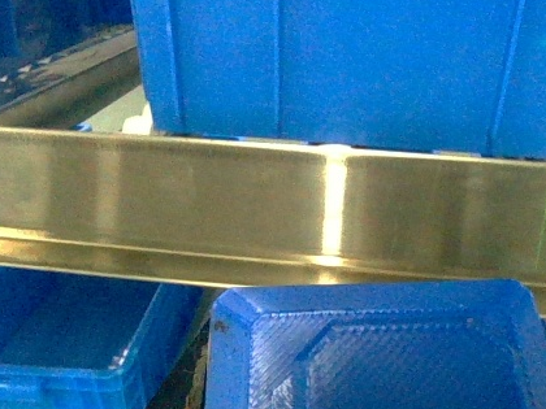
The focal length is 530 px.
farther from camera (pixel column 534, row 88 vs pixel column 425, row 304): Pixel column 534, row 88
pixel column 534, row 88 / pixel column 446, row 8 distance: 7.3 cm
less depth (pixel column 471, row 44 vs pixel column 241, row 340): Pixel column 241, row 340
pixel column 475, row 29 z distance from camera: 29.8 cm
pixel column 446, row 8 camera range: 29.5 cm
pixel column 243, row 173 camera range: 29.5 cm
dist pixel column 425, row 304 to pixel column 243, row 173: 23.1 cm
